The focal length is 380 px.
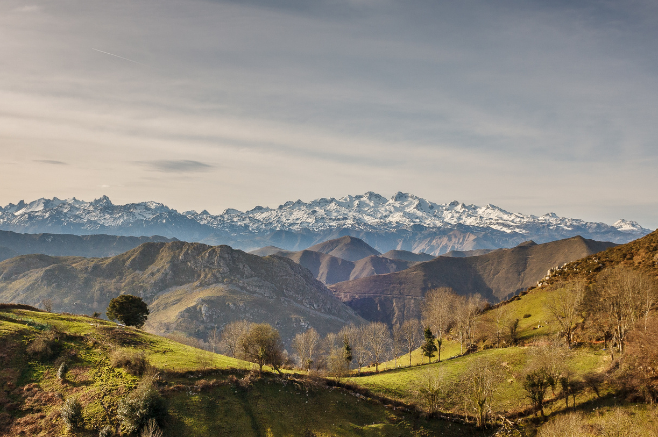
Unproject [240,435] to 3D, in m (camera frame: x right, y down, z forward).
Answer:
(-14.92, 36.98, 64.89)

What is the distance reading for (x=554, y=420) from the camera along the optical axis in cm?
6073

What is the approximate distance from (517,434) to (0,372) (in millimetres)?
94498

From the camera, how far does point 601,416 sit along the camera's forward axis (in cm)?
5765

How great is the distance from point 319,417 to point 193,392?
78.4 feet

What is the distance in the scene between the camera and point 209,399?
70401mm

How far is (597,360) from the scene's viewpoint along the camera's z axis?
7483 cm

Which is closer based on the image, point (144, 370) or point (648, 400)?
point (648, 400)

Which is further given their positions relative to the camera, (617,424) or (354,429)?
(354,429)

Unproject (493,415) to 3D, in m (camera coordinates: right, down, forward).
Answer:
(30.14, 36.08, 67.68)

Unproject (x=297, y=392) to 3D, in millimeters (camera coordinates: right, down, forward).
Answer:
(-6182, 35077, 76374)

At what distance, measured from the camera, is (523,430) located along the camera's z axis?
6330 centimetres

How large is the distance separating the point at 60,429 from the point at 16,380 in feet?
57.6

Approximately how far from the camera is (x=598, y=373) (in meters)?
67.2

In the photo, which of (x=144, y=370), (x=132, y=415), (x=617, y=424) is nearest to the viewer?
(x=617, y=424)

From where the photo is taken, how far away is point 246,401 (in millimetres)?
72128

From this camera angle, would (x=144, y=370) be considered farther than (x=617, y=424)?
Yes

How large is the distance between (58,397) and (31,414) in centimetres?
419

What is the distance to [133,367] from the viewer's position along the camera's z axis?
75037mm

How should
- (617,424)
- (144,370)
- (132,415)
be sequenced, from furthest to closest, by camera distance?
1. (144,370)
2. (132,415)
3. (617,424)

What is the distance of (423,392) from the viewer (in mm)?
73487

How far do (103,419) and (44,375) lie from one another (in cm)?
2016

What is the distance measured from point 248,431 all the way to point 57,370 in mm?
40309
